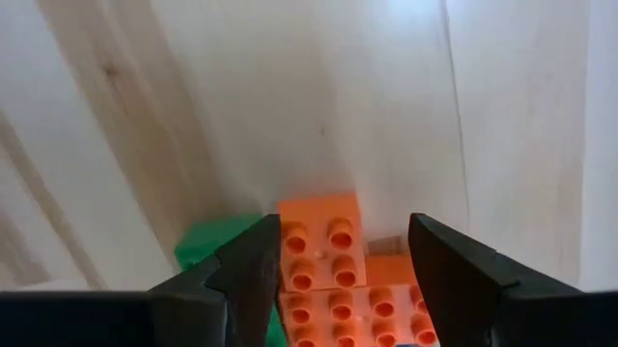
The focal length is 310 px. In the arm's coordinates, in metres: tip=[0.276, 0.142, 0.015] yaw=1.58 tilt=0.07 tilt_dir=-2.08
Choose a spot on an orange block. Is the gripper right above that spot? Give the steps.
Orange block: pixel (321, 242)
Where the gripper would land: (342, 227)
Error right in the image ≈ -0.008 m
Error up in the image ≈ -0.006 m
Image right, in the arm's axes = (cos(yaw), sin(yaw)) = (cos(1.58), sin(1.58)) = (-0.009, 1.000)
Image up, in the arm's axes = (-sin(yaw), cos(yaw)) = (-1.000, -0.009)
Move = error right × image right + error up × image up = -0.008 × (-0.009, 1.000) + (-0.006) × (-1.000, -0.009) = (0.006, -0.008) m
Target = tip + move = (0.276, 0.142) + (0.006, -0.008) = (0.282, 0.134) m
Distance to move = √(0.006² + (-0.008)²) = 0.010 m
Lined up (within 0.02 m)? 0.010 < 0.02, so yes
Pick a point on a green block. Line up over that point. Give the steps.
Green block: pixel (205, 238)
Where the gripper would land: (342, 227)
Error right in the image ≈ -0.052 m
Error up in the image ≈ -0.010 m
Image right, in the arm's axes = (cos(yaw), sin(yaw)) = (cos(1.58), sin(1.58)) = (-0.009, 1.000)
Image up, in the arm's axes = (-sin(yaw), cos(yaw)) = (-1.000, -0.009)
Move = error right × image right + error up × image up = -0.052 × (-0.009, 1.000) + (-0.010) × (-1.000, -0.009) = (0.010, -0.052) m
Target = tip + move = (0.276, 0.142) + (0.010, -0.052) = (0.286, 0.090) m
Distance to move = √(0.010² + (-0.052)²) = 0.053 m
Lined up before the move (within 0.02 m)? 0.053 ≥ 0.02, so no
